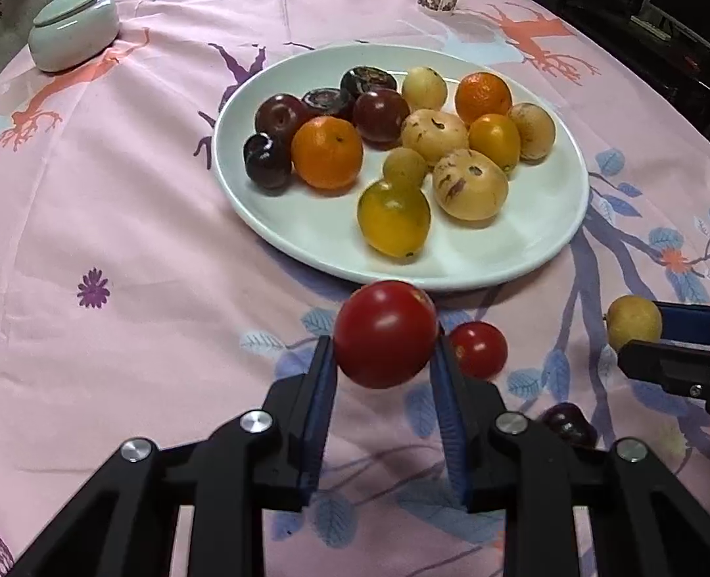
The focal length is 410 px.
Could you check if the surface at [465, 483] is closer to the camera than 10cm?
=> Yes
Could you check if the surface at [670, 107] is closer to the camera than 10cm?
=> No
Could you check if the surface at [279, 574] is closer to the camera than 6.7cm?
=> No
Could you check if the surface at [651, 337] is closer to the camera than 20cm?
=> Yes
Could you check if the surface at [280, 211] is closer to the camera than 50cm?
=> Yes
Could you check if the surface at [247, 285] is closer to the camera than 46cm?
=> Yes
